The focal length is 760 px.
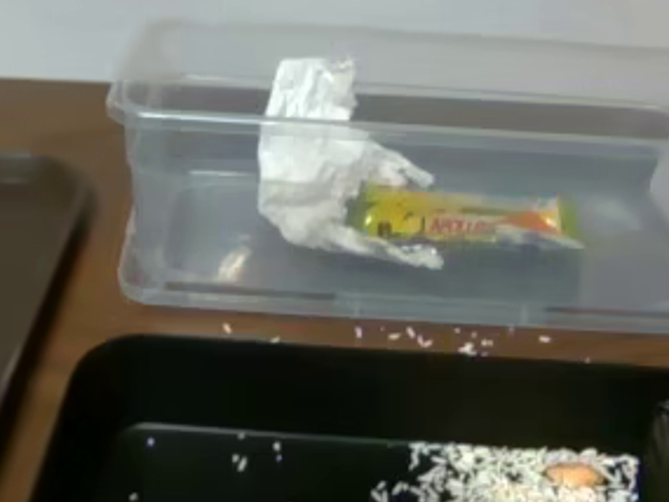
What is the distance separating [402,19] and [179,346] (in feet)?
1.24

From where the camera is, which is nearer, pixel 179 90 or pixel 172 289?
pixel 172 289

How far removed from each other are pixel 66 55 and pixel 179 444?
0.40 meters

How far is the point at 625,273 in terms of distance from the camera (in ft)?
1.40

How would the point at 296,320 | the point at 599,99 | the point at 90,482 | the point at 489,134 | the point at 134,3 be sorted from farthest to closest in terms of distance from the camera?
the point at 134,3
the point at 599,99
the point at 296,320
the point at 489,134
the point at 90,482

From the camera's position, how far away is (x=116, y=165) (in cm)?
49.0

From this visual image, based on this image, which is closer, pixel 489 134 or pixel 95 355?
pixel 95 355

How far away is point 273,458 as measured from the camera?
30.6 cm

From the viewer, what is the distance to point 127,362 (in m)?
0.30

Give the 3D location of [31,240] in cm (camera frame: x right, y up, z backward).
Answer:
(-16.8, 0.6, -40.7)

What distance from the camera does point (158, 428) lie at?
1.013ft

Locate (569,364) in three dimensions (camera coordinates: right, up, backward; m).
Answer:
(0.091, -0.044, -0.315)

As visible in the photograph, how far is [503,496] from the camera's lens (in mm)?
304

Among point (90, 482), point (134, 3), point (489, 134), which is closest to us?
point (90, 482)

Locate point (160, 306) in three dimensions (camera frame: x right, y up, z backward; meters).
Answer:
(-0.087, -0.027, -0.376)

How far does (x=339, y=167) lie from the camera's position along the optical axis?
1.191 ft

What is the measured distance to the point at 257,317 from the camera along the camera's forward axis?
376 mm

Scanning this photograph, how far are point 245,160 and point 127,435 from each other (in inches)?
5.38

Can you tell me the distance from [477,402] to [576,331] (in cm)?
10.1

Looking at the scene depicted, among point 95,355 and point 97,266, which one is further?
point 97,266

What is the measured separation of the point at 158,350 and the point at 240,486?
60 millimetres

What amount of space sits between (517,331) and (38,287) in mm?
236

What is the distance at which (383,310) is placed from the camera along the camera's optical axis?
388 millimetres
